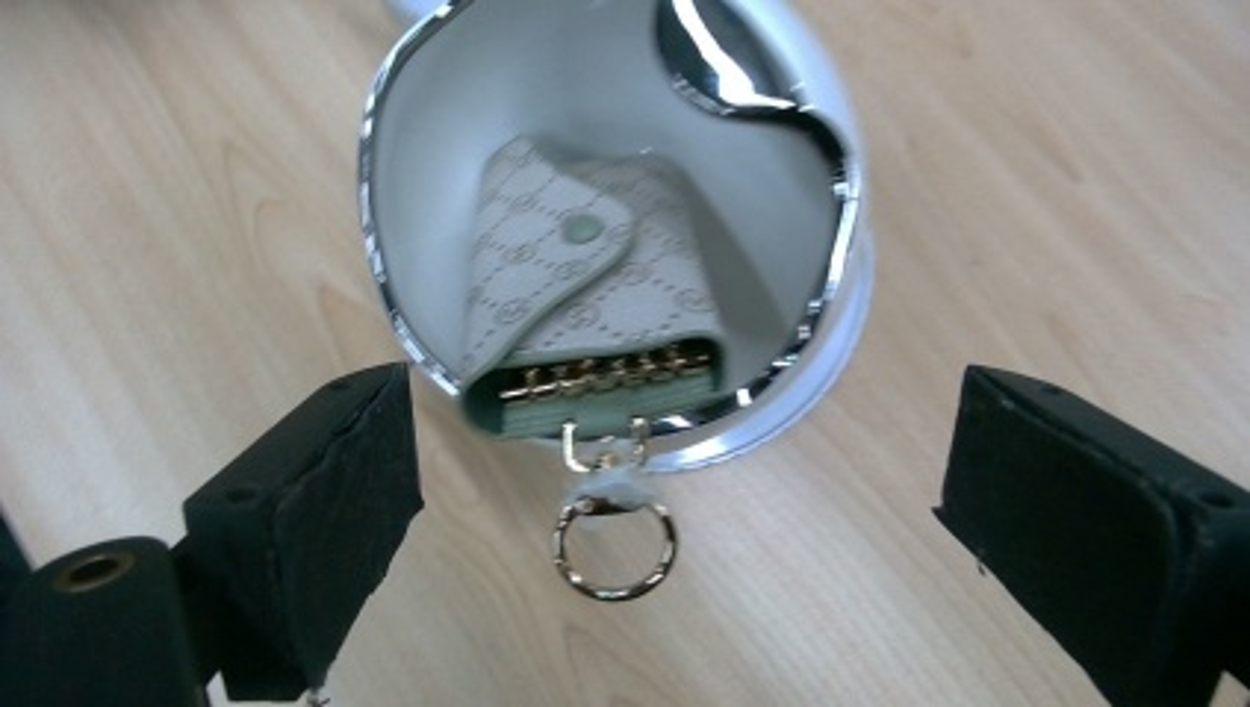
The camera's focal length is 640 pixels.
> Could you tell me whether the grey patterned key pouch at (591, 328) would fit into a gap 1 inch wide?
No.
